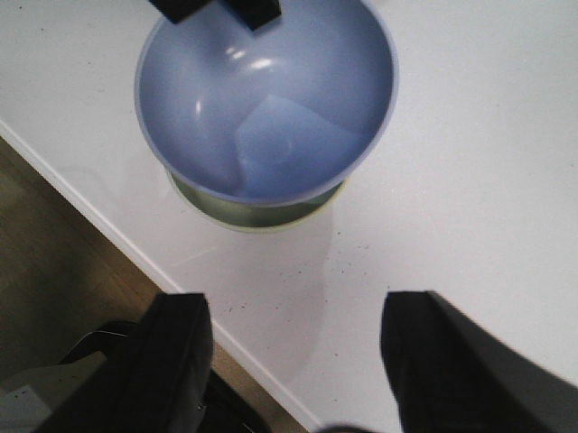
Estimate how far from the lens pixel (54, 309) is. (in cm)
100.1 centimetres
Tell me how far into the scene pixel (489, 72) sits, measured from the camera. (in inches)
15.3 inches
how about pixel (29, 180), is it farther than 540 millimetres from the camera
Yes
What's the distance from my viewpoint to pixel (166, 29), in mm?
271 millimetres
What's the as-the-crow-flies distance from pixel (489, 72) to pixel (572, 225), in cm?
14.4 centimetres
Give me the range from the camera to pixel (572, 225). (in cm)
34.0 centimetres
